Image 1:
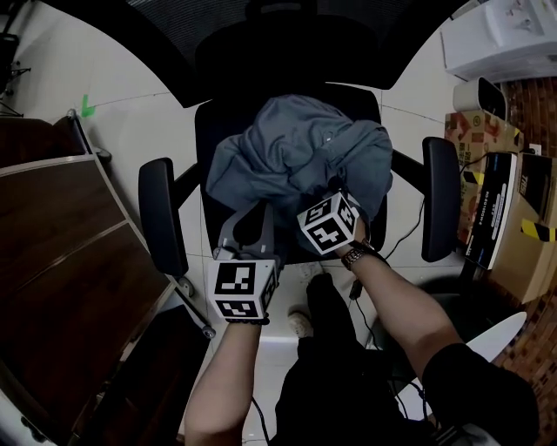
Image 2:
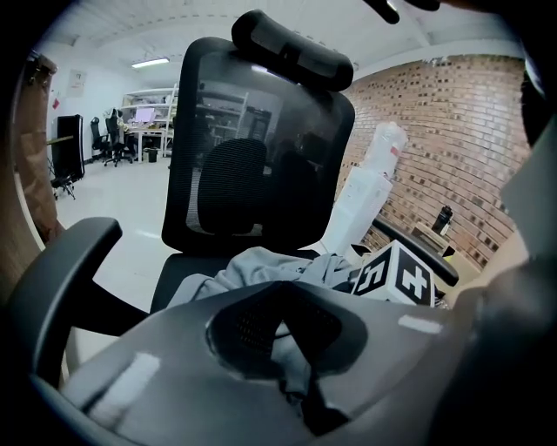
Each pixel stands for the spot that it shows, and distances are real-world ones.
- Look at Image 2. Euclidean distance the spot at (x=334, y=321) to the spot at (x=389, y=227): 339 millimeters
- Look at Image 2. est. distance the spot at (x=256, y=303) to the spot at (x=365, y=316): 59 millimeters
